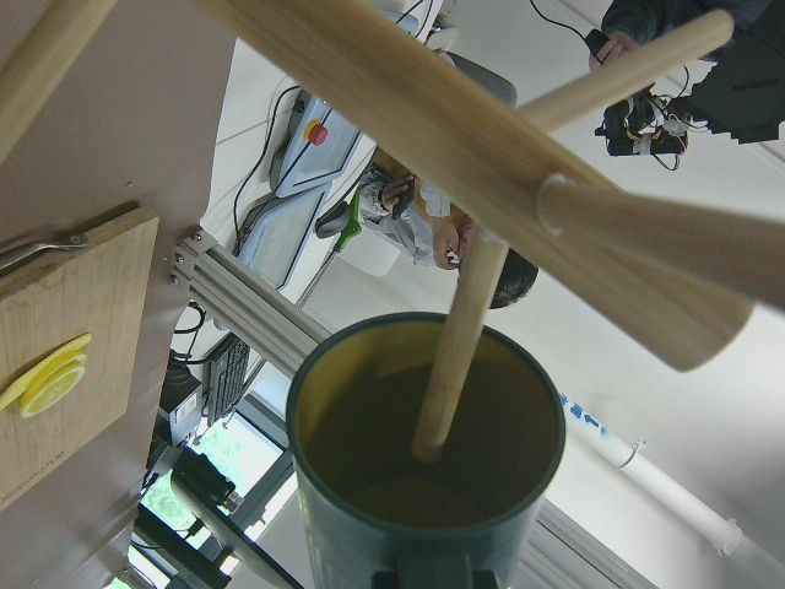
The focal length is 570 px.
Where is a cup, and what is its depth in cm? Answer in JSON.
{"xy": [467, 512], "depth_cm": 20.5}
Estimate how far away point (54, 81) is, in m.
0.12
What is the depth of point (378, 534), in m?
0.13
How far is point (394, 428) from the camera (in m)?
0.21
